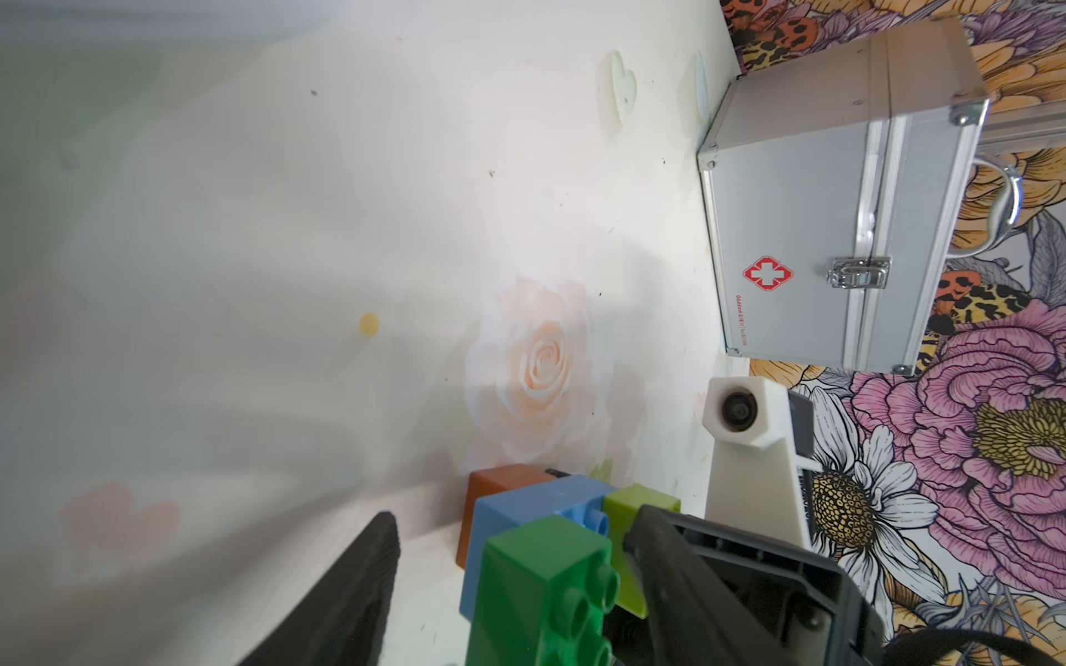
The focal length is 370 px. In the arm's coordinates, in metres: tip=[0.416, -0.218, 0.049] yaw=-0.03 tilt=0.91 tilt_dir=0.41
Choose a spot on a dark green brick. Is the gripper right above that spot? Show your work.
Dark green brick: pixel (542, 576)
Where the gripper would land: (422, 475)
Offset right in the image ~ -0.009 m (measured parallel to the ground, though from here the point appears right of the landing spot)
Offset up in the image ~ 0.002 m
Image right, in the arm's axes = (cos(yaw), sin(yaw)) = (cos(-0.03), sin(-0.03)) = (1.000, -0.030)
Image up, in the arm's axes = (-sin(yaw), cos(yaw)) = (0.030, 1.000)
Move = offset right * image right + offset up * image up = -0.009 * (1.000, -0.030) + 0.002 * (0.030, 1.000) = (-0.009, 0.002) m
New position = tip + move = (0.416, -0.218) + (-0.009, 0.002) = (0.407, -0.216) m
Length of the move = sqrt((-0.009)**2 + 0.002**2) = 0.009 m
Lined up (within 0.02 m)? 0.009 < 0.02, so yes
